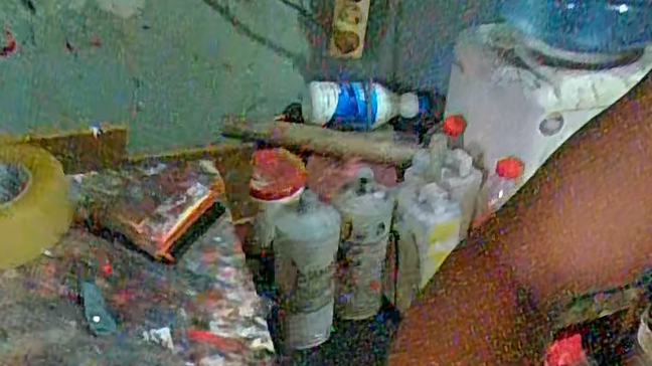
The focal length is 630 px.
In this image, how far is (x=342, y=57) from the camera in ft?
3.303

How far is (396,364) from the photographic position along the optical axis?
0.441m

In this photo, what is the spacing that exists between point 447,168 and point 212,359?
49.7 centimetres

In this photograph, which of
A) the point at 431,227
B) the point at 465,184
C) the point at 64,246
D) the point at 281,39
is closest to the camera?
the point at 64,246

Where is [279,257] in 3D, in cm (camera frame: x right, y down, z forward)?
(-5.6, 9.0, 75.7)

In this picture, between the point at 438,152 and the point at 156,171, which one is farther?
the point at 438,152

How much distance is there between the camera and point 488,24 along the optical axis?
913 mm

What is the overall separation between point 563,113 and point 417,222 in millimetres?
244

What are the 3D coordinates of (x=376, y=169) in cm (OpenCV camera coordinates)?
(7.8, -2.1, 96.7)

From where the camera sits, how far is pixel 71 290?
0.558 meters

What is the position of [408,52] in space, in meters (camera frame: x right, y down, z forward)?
(0.139, -0.221, 1.073)

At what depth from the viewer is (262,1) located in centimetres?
86.8

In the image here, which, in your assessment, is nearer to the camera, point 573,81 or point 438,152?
point 573,81

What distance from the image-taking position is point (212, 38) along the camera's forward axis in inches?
38.12

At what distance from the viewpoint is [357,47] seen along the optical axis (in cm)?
102.1

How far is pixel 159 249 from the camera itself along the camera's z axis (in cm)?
58.6

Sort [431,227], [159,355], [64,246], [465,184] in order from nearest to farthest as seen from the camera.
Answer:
[159,355] < [64,246] < [431,227] < [465,184]

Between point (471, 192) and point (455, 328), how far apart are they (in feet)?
1.604

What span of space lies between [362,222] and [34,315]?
1.327 feet

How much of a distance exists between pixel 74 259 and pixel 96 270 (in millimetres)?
28

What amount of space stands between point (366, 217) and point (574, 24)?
0.355 meters

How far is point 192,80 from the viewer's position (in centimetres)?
102.6

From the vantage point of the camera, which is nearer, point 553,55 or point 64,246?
point 64,246
